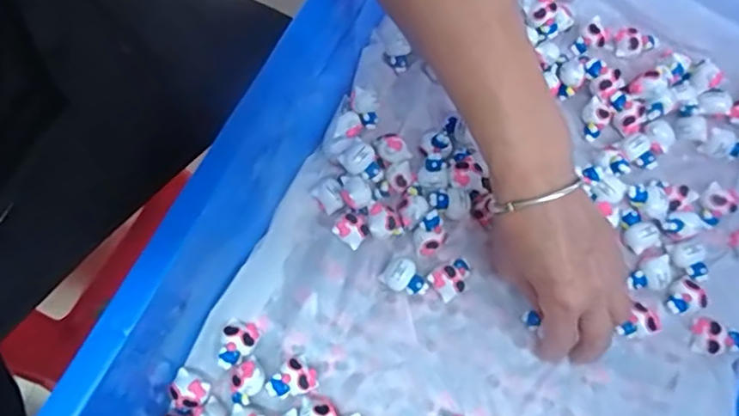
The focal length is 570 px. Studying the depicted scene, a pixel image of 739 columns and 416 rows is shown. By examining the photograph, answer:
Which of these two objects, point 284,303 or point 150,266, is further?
point 284,303

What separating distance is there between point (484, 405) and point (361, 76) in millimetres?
272

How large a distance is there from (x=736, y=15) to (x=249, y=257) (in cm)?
45.2

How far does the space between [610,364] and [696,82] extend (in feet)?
0.818

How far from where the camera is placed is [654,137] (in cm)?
45.7

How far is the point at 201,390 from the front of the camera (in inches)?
14.91

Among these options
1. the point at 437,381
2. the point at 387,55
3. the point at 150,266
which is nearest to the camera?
the point at 150,266

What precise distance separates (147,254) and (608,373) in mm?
324

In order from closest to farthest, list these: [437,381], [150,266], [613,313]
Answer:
[150,266] < [613,313] < [437,381]

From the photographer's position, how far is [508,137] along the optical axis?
329 mm

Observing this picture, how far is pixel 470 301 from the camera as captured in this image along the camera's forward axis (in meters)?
0.426

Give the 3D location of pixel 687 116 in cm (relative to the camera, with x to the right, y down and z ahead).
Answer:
(26.2, -7.6, 46.9)

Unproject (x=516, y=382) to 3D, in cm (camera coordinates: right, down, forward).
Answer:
(10.3, 12.4, 40.1)

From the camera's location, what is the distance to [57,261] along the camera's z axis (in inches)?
15.56

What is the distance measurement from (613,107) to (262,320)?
32.7cm

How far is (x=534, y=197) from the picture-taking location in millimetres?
340

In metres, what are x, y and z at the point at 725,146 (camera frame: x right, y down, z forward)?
(0.291, -0.050, 0.464)

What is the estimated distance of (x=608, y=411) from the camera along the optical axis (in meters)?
0.396

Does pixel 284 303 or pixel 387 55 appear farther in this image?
pixel 387 55

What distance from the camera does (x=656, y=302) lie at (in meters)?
0.420

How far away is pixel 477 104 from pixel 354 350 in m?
0.198

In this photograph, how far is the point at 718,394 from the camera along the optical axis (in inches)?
15.71

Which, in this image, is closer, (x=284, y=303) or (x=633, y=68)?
(x=284, y=303)
